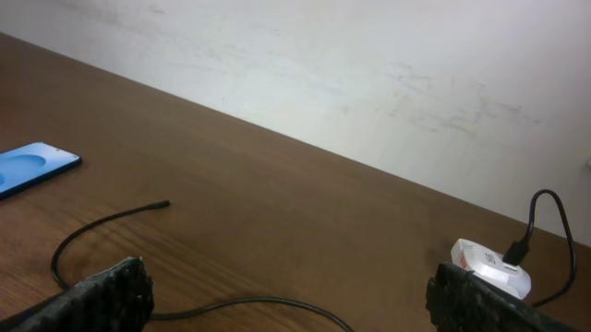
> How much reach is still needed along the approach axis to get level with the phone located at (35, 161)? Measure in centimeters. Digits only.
26.5
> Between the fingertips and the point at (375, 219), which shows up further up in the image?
the point at (375, 219)
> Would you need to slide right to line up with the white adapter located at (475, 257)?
yes
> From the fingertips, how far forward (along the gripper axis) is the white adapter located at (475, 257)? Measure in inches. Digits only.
7.5
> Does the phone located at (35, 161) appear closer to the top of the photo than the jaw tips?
yes
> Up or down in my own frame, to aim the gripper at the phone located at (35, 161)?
down
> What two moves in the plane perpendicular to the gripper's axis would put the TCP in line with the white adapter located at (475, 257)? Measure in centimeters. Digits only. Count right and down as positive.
(20.3, 16.2)
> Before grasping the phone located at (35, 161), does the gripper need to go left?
yes
